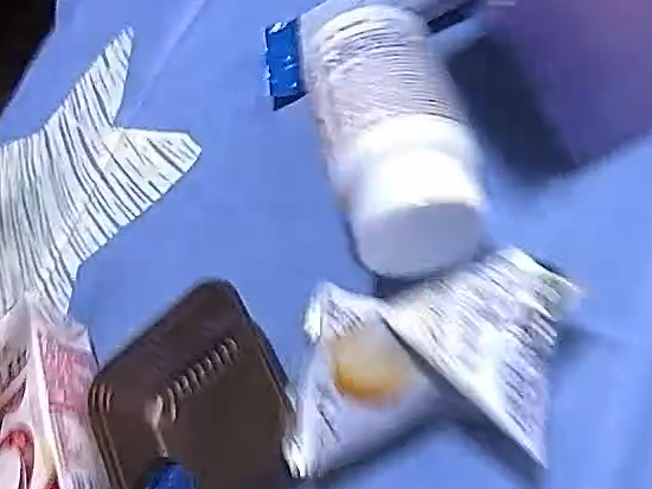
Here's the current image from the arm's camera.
(1) If rows were numbered upward starting from the bottom edge, which of the white bottle seen at (396, 127) or the crumpled wrapper would be in a higher-numbered row?
Solution: The white bottle.
(2) If the crumpled wrapper must end up exactly halfway across the photo, which way does it travel, left or right?
Solution: Left.
(3) Scanning upward from the bottom edge of the image, which of the crumpled wrapper or the white bottle seen at (396, 127) do you hit first?
Solution: The crumpled wrapper.
(4) Hooking the crumpled wrapper and towing it leftward across the picture would take it which way, away from the centre or toward the centre?
Solution: Toward the centre.
